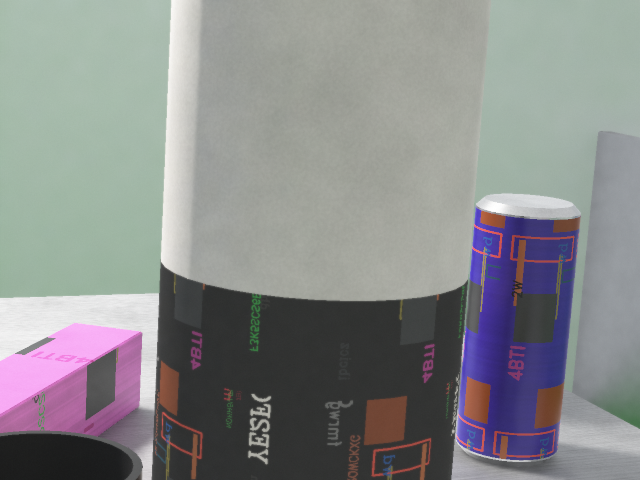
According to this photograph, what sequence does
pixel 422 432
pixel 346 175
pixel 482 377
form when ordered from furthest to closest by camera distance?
pixel 482 377 > pixel 422 432 > pixel 346 175

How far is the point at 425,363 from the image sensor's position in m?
0.358

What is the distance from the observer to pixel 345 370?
34.6cm

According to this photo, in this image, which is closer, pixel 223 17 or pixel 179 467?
pixel 223 17

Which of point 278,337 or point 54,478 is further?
point 54,478

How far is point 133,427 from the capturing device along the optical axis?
2.319ft

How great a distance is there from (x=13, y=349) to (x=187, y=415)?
19.76 inches

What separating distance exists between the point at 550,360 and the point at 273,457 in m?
0.348

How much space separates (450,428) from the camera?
377 mm

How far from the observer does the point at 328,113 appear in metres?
0.333

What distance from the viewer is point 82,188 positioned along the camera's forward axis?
3.176m

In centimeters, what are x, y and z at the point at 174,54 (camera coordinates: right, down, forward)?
(-3.9, -5.0, 35.8)

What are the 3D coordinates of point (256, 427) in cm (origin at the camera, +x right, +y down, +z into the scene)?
(-1.7, 4.9, 35.0)

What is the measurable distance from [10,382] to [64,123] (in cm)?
257.9

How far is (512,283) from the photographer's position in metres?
0.663

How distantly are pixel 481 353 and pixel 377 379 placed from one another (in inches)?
13.21

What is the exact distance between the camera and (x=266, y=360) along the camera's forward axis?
346 millimetres

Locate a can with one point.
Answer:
(517, 328)
